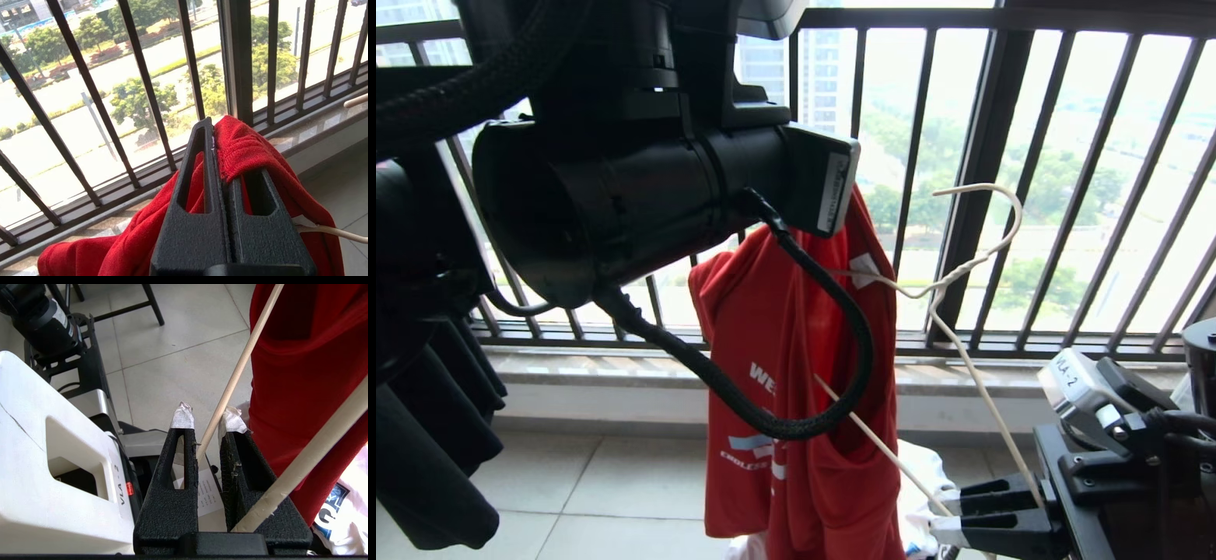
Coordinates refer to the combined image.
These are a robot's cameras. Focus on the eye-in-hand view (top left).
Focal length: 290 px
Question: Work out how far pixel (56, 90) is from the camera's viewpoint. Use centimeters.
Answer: 68.8 cm.

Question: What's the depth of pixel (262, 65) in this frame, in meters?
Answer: 0.958 m.

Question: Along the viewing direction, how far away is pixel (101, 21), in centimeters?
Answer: 64.6 cm.

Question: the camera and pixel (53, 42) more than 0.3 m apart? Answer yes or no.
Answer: Yes.

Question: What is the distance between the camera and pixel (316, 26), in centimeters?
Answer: 98.0 cm.

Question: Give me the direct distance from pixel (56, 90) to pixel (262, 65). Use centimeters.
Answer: 63.1 cm.

